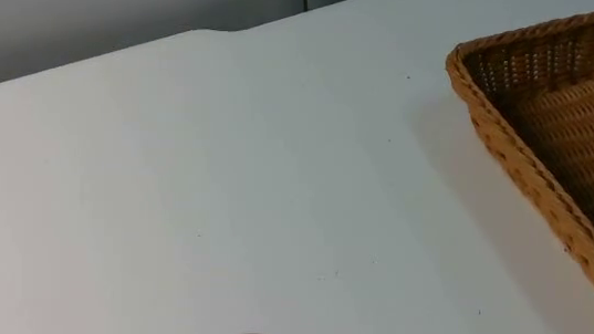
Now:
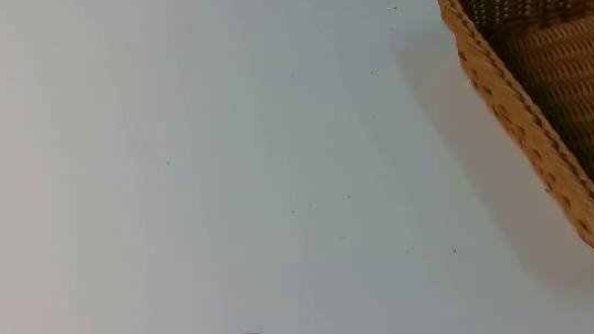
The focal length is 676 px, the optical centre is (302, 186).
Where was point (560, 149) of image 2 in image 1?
[574, 213]
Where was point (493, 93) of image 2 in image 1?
[507, 157]
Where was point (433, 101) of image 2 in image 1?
[449, 166]
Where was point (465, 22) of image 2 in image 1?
[475, 92]
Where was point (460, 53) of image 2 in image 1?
[473, 119]
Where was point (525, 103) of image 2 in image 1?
[538, 168]
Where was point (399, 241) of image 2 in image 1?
[423, 306]
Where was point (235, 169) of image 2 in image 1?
[261, 241]
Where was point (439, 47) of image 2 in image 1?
[453, 113]
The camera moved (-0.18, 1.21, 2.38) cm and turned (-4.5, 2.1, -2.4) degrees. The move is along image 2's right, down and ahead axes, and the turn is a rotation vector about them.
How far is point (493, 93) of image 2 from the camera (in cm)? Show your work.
In image 1: (507, 157)
Lens distortion: small
With the camera's turn undone = (507, 157) rotated by (4.5, -2.1, 2.4) degrees = (483, 112)
Shift in y = 112 - 93 = 19 px
Pixels from centre = 112 - 186 = -74 px
Depth = (focal length * move down - pixels from centre * move ahead) / shift = (676 * 1.21 - (-74) * 2.38) / 19 = (817.96 - (-176.12)) / 19 = 994.08 / 19 = 52.3 cm
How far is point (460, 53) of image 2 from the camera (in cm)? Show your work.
In image 1: (473, 119)
Lens distortion: small
With the camera's turn undone = (473, 119) rotated by (4.5, -2.1, 2.4) degrees = (452, 72)
Shift in y = 72 - 53 = 19 px
Pixels from centre = 72 - 186 = -114 px
Depth = (focal length * move down - pixels from centre * move ahead) / shift = (676 * 1.21 - (-114) * 2.38) / 19 = (817.96 - (-271.32)) / 19 = 1089.28 / 19 = 57.3 cm
